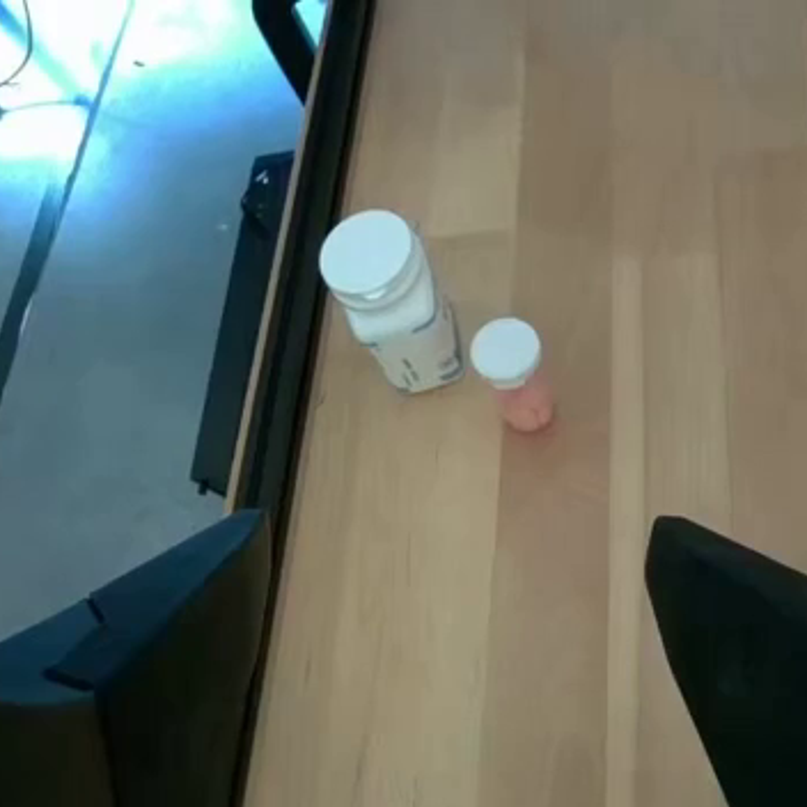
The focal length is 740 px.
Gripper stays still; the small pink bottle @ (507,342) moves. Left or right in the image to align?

left

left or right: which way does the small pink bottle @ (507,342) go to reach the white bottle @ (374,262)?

left

